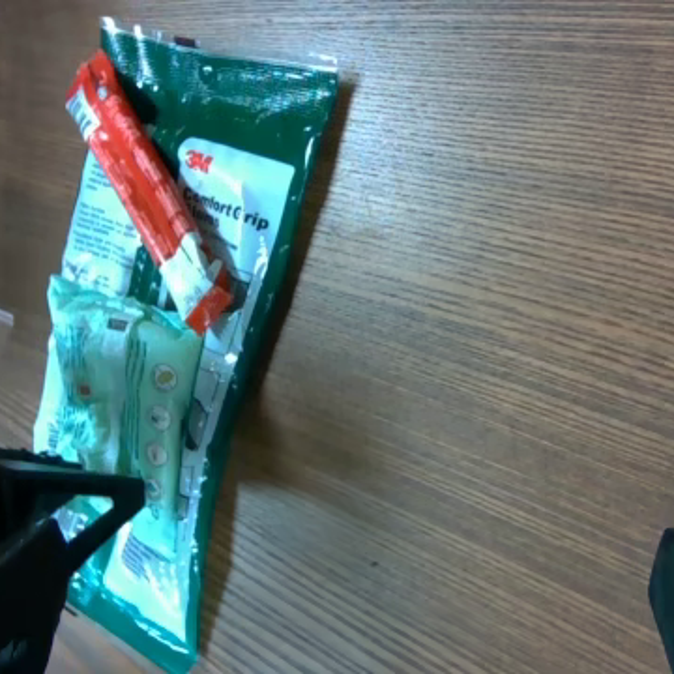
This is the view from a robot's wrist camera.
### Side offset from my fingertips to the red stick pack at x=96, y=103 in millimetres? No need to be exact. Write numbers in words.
One hundred twenty-six millimetres to the left.

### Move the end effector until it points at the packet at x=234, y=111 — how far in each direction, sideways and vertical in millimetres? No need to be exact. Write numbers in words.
Fifty-six millimetres to the left; fifty-one millimetres up.

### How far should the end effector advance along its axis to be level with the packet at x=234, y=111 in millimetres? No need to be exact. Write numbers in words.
Two hundred nine millimetres.

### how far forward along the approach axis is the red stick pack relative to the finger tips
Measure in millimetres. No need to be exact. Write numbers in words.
Two hundred thirty-three millimetres.

